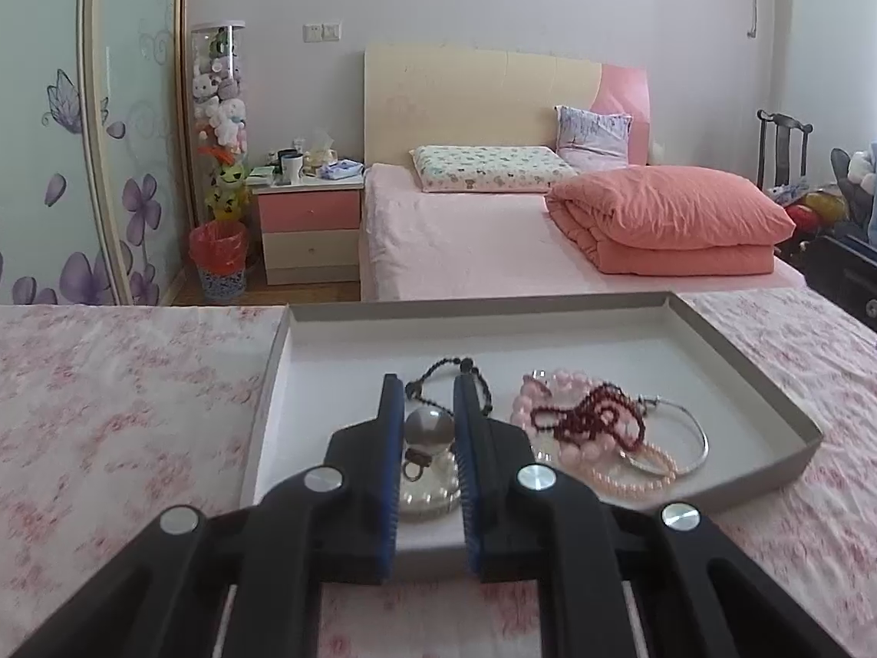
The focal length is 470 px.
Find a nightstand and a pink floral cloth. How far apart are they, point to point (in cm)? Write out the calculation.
Nightstand: at (308, 221), depth ≈ 192.7 cm
Pink floral cloth: at (146, 395), depth ≈ 27.8 cm
Gap across the image ≈ 43.1 cm
Depth gap = 192.7 - 27.8 = 164.9 cm
Distance = √(gap across the image² + depth gap²) = √(43.1² + 164.9²) = 170.4 cm
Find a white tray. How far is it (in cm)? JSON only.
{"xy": [645, 342], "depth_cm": 36.0}
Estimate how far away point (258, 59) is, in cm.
193.3
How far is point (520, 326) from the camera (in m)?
0.365
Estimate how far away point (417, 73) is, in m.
2.019
